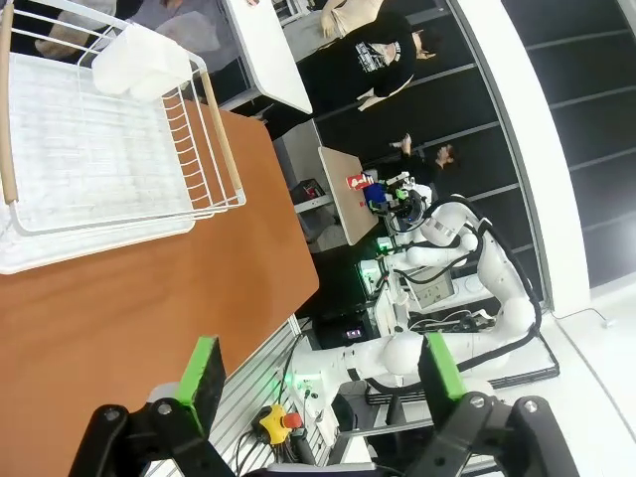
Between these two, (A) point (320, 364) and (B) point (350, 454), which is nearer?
(A) point (320, 364)

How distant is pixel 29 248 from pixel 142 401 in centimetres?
26.1

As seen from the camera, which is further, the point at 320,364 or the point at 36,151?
the point at 320,364

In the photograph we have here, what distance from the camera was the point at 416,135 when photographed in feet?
11.522

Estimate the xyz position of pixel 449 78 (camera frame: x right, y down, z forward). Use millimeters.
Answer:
(1345, -1691, 3243)

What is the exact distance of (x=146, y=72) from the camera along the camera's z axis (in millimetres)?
463

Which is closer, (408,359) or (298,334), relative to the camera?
(408,359)

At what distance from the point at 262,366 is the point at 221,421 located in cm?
22.5

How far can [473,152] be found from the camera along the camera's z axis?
342.0cm

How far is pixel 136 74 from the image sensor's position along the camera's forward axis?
17.93 inches

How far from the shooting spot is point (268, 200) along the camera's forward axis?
1025mm

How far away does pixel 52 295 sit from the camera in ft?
1.176

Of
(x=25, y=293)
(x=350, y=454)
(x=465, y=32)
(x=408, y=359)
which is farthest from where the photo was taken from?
(x=465, y=32)

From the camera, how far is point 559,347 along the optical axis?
2.883 meters

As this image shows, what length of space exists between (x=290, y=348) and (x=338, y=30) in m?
1.633

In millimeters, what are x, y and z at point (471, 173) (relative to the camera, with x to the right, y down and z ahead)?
(1607, -736, 3489)

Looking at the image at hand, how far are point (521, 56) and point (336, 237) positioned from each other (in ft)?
8.598

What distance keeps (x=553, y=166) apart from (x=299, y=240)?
310.3 centimetres

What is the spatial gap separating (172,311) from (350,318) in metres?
1.613

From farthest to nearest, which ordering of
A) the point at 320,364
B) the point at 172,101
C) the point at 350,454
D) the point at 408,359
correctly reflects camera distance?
the point at 350,454, the point at 320,364, the point at 408,359, the point at 172,101

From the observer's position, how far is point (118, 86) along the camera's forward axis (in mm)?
470

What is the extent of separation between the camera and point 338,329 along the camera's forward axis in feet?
6.962

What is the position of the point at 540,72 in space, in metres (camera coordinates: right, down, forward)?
(2.316, -1.789, 2.947)
